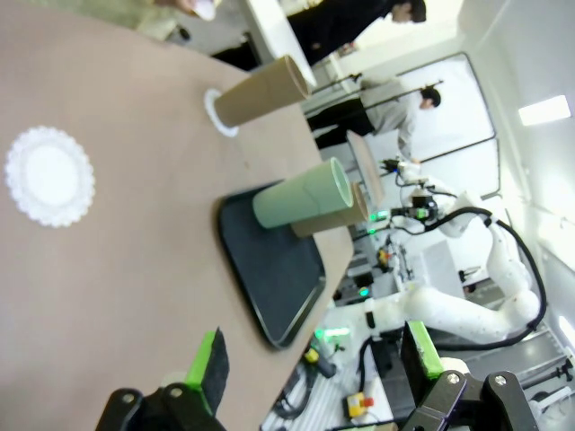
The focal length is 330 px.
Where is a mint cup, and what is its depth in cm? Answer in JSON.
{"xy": [320, 192], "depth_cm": 51.3}
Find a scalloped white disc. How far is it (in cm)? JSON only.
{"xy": [48, 170], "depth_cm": 24.3}
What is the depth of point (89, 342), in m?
0.23
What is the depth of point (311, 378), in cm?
85.1
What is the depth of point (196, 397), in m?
0.09
